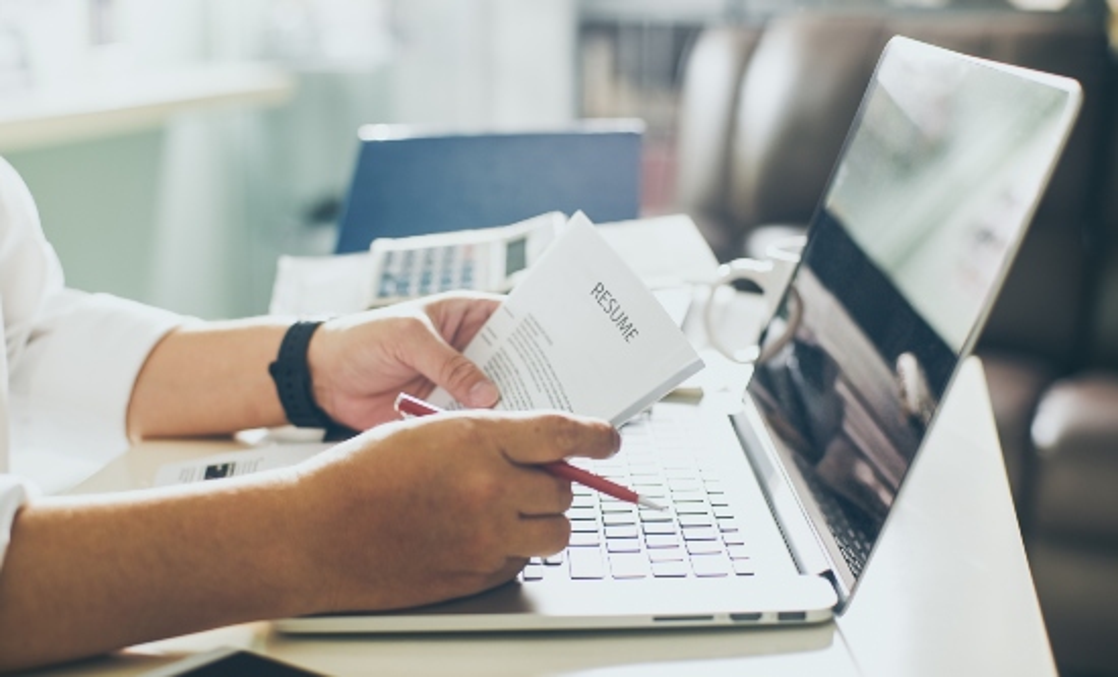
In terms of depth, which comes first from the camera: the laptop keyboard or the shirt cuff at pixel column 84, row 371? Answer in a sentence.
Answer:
Of the laptop keyboard and the shirt cuff at pixel column 84, row 371, the camera is closer to the laptop keyboard.
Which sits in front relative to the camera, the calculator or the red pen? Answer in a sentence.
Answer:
Measured from the camera, the closer of the calculator and the red pen is the red pen.
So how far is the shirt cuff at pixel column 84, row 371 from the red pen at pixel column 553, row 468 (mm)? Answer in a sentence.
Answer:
As the crow flies, the shirt cuff at pixel column 84, row 371 to the red pen at pixel column 553, row 468 is 371 mm.
